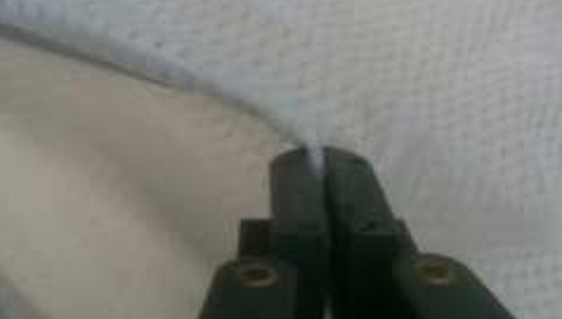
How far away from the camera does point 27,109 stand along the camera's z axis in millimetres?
164

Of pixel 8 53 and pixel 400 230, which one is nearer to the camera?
pixel 400 230

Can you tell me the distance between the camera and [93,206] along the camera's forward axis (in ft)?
0.525

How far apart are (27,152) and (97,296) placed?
2.06 inches

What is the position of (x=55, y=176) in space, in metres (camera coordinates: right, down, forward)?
(-0.072, 0.005, 0.161)

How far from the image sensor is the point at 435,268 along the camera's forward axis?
2.85 inches

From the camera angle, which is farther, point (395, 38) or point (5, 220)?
point (395, 38)

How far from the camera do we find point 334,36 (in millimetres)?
192

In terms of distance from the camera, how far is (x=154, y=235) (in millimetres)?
158

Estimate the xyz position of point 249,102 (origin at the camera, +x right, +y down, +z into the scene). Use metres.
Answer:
(-0.008, -0.015, 0.136)

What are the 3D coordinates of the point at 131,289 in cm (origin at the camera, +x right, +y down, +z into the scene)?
(-4.4, 3.8, 15.0)

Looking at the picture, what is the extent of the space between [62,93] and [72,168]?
0.98 inches

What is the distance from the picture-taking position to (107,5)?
0.491 ft

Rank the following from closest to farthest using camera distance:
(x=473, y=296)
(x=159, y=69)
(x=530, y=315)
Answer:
(x=473, y=296) < (x=159, y=69) < (x=530, y=315)

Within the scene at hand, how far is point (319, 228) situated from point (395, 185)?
0.307 ft

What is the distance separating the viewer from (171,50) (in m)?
0.140

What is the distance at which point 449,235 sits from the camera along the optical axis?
0.172 m

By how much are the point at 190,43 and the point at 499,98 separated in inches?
4.59

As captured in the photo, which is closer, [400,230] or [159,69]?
[400,230]

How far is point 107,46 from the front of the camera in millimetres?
140

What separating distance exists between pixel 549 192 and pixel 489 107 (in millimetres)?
36

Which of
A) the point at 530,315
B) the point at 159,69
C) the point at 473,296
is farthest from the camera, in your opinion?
the point at 530,315

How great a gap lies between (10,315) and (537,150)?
180 mm
